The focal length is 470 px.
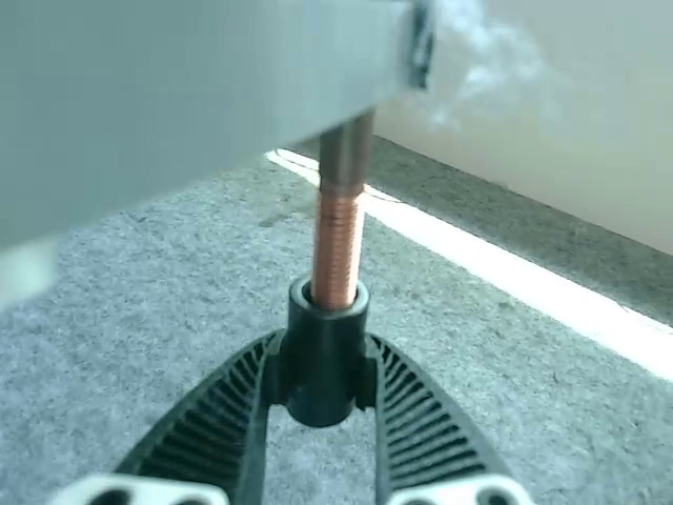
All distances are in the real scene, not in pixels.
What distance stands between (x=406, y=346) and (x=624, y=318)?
169 millimetres

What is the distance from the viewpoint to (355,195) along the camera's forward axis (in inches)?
3.70

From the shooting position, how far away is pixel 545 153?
45.8 cm

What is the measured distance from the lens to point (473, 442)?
0.085 meters

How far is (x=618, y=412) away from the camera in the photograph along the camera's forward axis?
27.2 centimetres

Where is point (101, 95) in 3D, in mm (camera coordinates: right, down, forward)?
(-21, -13, 40)

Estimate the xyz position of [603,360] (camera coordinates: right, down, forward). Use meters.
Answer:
(0.163, 0.069, 0.305)

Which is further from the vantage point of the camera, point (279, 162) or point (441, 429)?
point (279, 162)

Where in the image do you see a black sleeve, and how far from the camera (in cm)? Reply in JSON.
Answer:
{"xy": [326, 326], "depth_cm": 10.5}

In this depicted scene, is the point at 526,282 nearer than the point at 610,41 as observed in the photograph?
Yes

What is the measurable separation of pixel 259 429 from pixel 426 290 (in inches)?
10.20

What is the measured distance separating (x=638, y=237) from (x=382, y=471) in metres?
0.442

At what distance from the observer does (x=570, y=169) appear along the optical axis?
450 millimetres

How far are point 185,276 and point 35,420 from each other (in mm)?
122

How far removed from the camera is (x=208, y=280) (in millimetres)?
322

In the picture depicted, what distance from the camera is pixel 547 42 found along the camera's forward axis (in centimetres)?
42.1

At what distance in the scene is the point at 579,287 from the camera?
1.199 ft

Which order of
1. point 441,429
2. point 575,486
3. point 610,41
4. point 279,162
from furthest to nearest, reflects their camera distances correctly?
point 279,162, point 610,41, point 575,486, point 441,429
